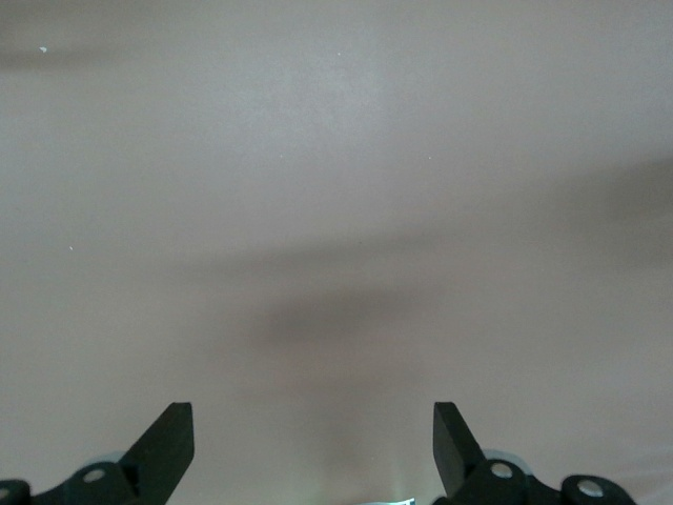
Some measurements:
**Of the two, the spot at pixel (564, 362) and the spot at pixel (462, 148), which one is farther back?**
The spot at pixel (564, 362).

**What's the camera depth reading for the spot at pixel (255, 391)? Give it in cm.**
Approximately 61.8 cm.

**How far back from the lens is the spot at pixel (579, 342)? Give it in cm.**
Approximately 62.3 cm.

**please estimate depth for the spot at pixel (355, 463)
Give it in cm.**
Approximately 66.1 cm.

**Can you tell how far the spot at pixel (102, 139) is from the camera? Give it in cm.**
Approximately 51.2 cm.

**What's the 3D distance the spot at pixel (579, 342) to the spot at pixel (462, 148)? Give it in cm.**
Approximately 35.5 cm.

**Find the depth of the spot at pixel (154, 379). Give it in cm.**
Approximately 60.4 cm.

